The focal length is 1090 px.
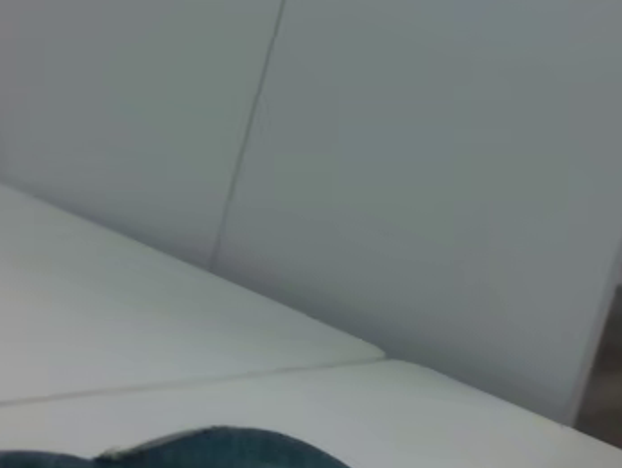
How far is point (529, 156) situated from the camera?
946 millimetres

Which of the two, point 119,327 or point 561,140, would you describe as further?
point 561,140

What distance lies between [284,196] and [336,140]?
7.8 centimetres

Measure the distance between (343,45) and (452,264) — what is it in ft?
0.782

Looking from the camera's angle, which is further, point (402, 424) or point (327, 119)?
point (327, 119)

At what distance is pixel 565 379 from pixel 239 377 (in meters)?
0.302

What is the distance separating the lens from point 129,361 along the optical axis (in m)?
0.722

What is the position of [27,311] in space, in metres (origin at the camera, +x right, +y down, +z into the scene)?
(-0.203, 0.056, 0.775)

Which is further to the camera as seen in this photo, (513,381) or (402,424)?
(513,381)

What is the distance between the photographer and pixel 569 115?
93.0 centimetres

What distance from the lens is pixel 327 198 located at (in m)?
1.050

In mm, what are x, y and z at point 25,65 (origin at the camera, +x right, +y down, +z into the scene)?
(-336, -199, 1259)

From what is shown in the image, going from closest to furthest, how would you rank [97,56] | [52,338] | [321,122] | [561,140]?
[52,338] < [561,140] < [321,122] < [97,56]

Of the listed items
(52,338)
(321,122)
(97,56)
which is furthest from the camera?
(97,56)

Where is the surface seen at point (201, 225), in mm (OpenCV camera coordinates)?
(-113, -9, 1128)

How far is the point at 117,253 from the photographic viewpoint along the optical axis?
105.4 centimetres

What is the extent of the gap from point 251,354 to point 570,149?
320mm

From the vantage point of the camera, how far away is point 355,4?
104.4 cm

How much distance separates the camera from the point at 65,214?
3.927 feet

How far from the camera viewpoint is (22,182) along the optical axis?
125.7cm

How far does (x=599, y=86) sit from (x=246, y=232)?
36.9 centimetres

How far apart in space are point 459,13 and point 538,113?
4.74 inches

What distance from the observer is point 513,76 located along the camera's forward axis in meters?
0.956
